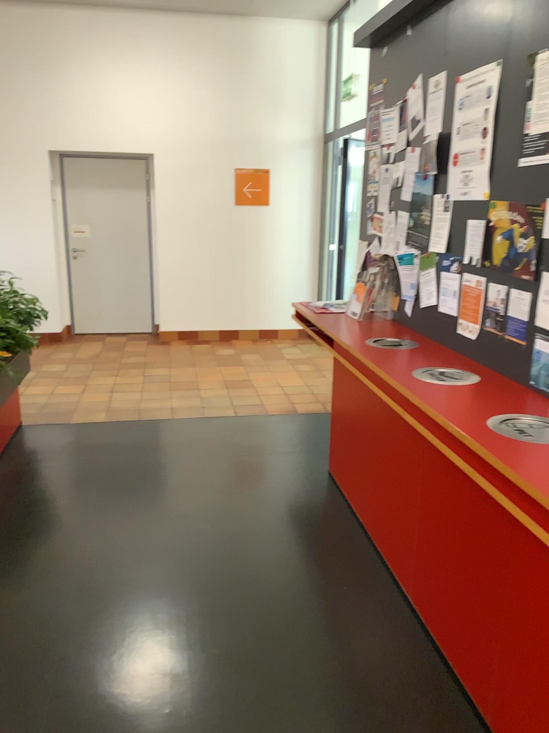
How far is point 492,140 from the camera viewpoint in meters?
2.58

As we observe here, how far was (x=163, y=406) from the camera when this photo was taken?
4.87 metres

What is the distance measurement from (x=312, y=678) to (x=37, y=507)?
1843 mm

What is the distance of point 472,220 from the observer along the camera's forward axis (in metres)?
2.81

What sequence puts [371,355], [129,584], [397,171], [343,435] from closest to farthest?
[129,584]
[371,355]
[343,435]
[397,171]

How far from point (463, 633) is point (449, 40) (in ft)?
8.77

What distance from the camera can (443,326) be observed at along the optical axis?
3.26 m

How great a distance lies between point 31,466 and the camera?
3783 mm

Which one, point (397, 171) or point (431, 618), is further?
point (397, 171)

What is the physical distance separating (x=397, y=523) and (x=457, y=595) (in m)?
0.55

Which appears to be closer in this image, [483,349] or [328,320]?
[483,349]

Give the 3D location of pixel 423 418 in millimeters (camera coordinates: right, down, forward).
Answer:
(556, 221, 2266)

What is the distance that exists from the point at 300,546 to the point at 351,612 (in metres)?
0.52

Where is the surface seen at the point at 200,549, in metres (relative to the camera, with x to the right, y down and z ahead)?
(-0.35, 0.91, 2.90)

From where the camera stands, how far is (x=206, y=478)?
365cm

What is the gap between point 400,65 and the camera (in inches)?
144

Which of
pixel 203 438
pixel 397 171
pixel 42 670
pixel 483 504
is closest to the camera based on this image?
pixel 483 504

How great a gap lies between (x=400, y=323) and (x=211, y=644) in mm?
2090

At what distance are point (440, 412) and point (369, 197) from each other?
234 centimetres

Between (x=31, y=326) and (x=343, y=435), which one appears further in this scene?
(x=31, y=326)

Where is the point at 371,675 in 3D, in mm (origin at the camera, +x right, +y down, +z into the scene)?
(345, 1112, 2145)

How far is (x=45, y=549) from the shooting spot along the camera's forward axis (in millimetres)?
2879

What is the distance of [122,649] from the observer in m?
2.24
